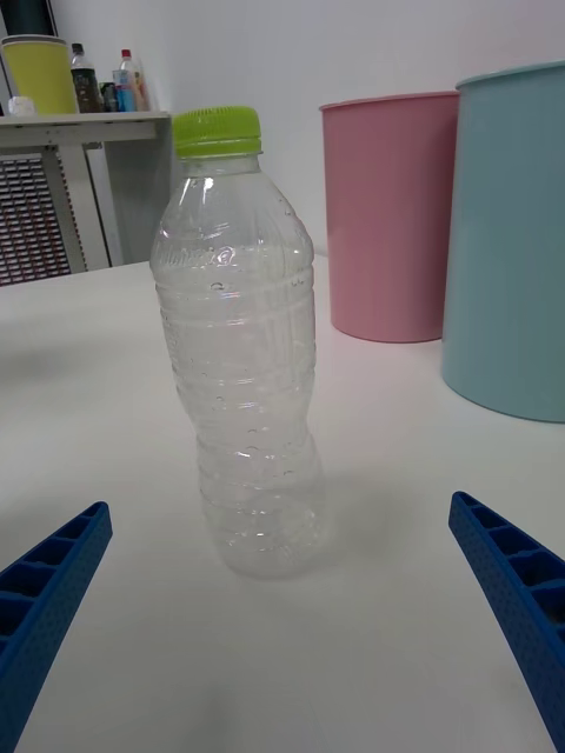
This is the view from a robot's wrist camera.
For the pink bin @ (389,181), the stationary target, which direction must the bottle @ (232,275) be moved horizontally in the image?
right
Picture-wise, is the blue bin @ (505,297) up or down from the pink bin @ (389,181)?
down
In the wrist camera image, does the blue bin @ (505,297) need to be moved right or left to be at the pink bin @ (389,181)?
left
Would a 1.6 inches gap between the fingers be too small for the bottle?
yep
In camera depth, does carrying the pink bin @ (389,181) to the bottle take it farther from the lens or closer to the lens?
closer
